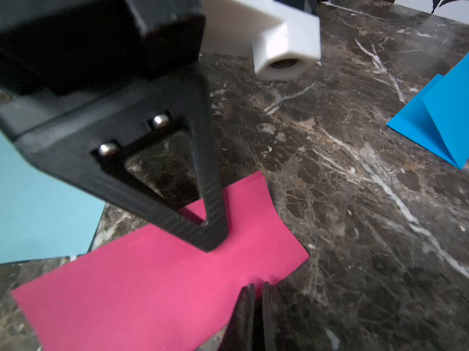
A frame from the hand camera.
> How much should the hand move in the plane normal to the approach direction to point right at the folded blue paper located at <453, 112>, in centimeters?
14.9 cm right, 6.4 cm up
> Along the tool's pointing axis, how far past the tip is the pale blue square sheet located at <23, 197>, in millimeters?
Roughly 48 mm
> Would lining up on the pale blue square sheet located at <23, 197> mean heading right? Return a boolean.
False
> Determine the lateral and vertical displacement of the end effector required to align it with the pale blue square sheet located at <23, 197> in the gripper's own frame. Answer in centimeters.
15.5 cm left, 2.1 cm up
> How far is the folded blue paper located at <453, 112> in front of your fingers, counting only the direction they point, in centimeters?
Roughly 9.5 cm
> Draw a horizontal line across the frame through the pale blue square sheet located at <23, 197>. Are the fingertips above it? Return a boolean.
False
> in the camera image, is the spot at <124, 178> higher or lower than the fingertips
Higher
